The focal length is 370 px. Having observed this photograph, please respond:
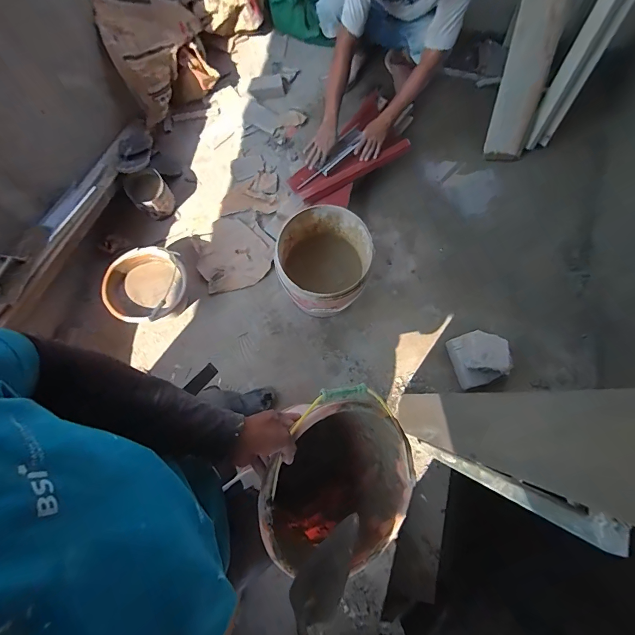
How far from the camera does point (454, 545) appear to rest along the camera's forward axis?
70.89 inches

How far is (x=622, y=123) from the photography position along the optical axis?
150.1cm

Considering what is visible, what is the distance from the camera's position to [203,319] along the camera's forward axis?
1.474 meters

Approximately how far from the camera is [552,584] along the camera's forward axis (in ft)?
4.547

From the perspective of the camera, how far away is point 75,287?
4.719 ft

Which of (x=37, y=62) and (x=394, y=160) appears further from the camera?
(x=394, y=160)

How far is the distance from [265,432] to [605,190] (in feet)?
5.745

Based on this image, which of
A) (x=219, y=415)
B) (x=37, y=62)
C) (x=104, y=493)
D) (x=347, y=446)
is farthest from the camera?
(x=37, y=62)

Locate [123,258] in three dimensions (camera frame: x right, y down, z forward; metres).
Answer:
(-0.688, -0.209, 1.300)

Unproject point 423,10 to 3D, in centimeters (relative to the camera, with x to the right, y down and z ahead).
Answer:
(37.4, -108.4, 130.4)

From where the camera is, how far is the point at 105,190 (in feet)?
4.417

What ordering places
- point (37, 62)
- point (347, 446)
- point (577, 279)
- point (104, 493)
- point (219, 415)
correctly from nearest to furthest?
point (104, 493), point (219, 415), point (347, 446), point (37, 62), point (577, 279)

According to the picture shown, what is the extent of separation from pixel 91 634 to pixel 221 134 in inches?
68.44

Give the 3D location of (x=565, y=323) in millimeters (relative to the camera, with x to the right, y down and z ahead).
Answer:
(995, 24, 1465)

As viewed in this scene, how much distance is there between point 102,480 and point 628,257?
5.907 feet

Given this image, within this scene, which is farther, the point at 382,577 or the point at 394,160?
the point at 394,160

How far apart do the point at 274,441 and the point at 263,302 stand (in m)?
1.030

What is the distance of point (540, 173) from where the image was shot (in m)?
1.597

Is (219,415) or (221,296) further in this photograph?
(221,296)

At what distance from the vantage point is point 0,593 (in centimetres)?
17.3

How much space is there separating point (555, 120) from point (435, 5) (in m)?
0.703

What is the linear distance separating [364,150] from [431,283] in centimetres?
60.0

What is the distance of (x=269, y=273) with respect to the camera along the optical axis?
58.37 inches
